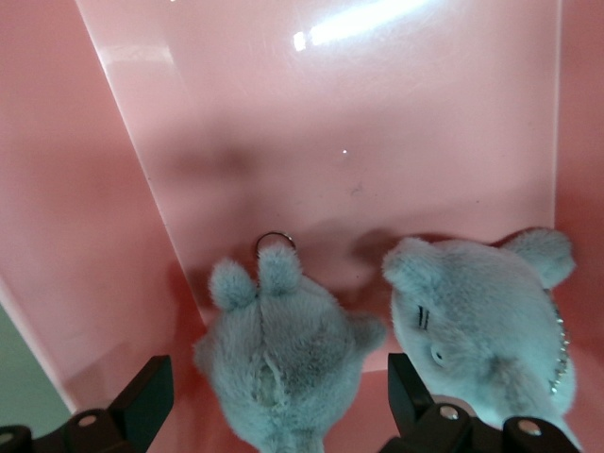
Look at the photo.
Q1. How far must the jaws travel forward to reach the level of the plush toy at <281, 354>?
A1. 6 millimetres

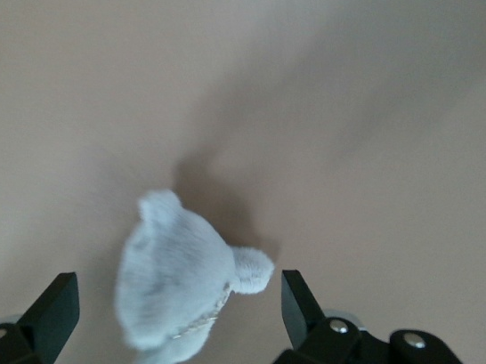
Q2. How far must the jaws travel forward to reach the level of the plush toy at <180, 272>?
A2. 35 millimetres

